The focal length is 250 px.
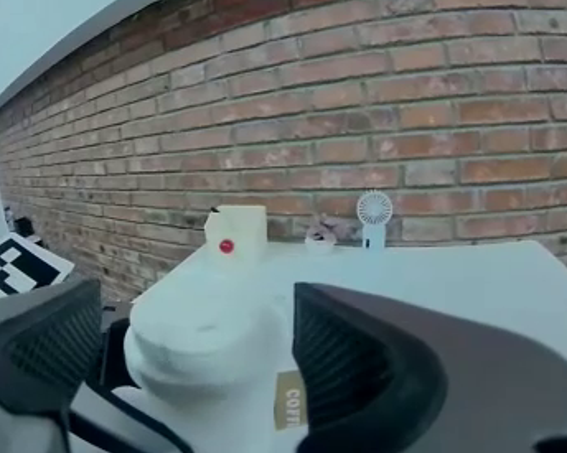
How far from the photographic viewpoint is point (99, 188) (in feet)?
2.43

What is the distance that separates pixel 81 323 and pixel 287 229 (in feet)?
1.83

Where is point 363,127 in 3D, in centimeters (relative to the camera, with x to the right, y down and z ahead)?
(17.1, -19.0, 49.7)

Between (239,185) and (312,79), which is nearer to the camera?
(312,79)

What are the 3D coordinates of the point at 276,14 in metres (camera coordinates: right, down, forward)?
(0.018, -0.449, 0.424)

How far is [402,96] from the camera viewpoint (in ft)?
1.50

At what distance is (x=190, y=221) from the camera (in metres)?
0.68

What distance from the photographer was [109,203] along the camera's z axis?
0.75m

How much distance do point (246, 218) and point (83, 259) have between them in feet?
3.04

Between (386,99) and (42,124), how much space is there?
134.7 cm

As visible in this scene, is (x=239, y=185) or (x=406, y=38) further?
(x=239, y=185)

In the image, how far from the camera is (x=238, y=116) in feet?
1.76

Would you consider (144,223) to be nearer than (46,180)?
Yes

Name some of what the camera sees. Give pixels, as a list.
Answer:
- lid (205, 330)

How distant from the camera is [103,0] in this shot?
1.082ft

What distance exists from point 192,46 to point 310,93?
32.4cm

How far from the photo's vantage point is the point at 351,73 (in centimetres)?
45.6

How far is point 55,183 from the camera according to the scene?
82.1cm
